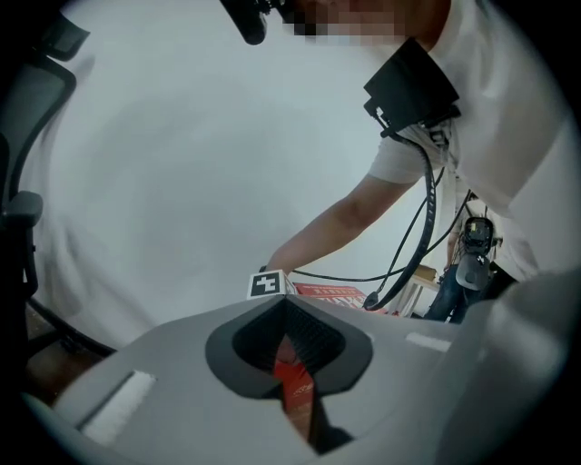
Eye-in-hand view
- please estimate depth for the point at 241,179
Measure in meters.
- 0.316 m
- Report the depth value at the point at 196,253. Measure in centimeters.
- 29.9 cm
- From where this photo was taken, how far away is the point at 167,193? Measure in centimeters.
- 24.3 cm
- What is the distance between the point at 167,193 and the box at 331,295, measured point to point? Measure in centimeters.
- 48.9 cm
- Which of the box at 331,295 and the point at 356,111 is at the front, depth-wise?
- The box at 331,295
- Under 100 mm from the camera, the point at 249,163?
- No
